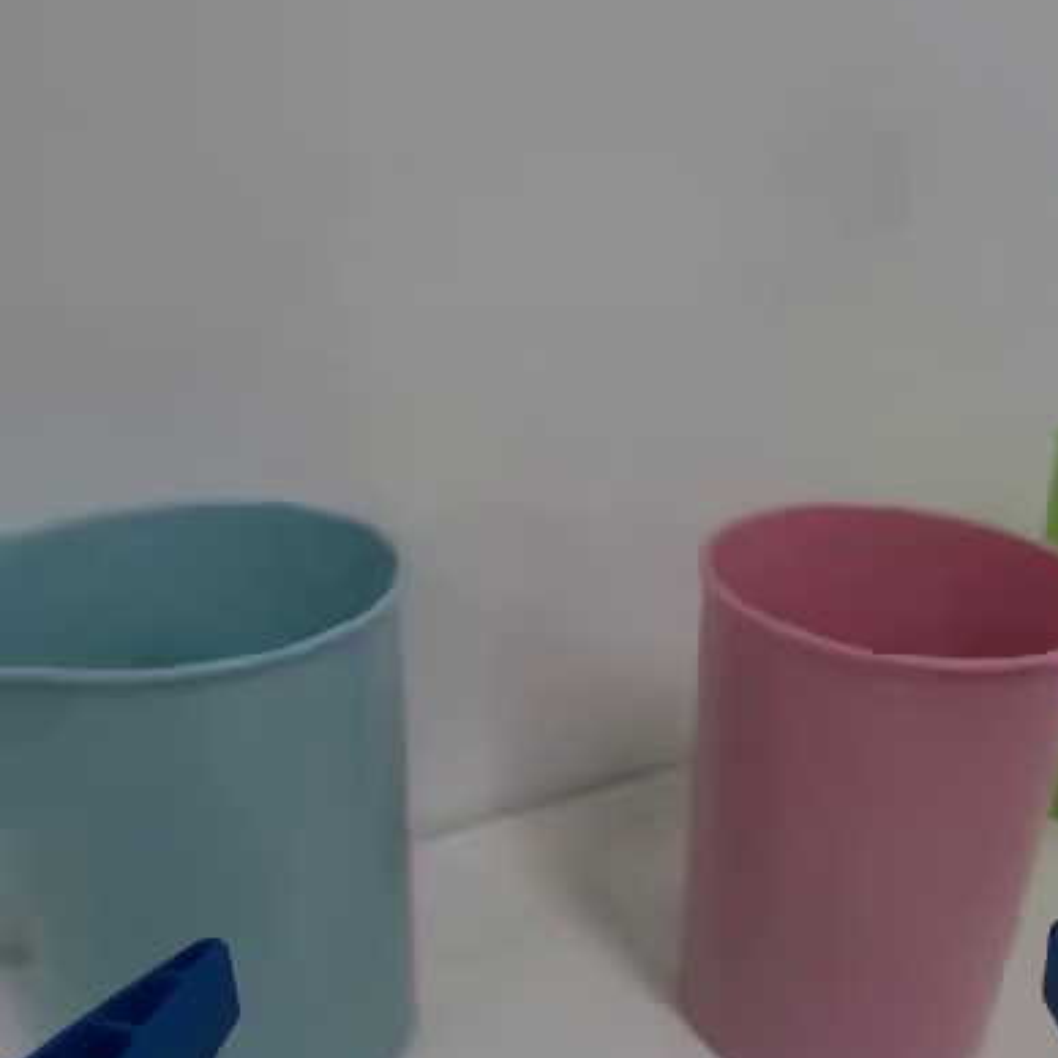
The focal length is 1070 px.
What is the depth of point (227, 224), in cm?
44.3
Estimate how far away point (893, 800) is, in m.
0.384
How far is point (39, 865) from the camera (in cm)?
36.5
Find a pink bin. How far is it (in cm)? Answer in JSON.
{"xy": [884, 803], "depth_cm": 38.6}
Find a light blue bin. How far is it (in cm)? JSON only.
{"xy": [192, 816], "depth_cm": 35.4}
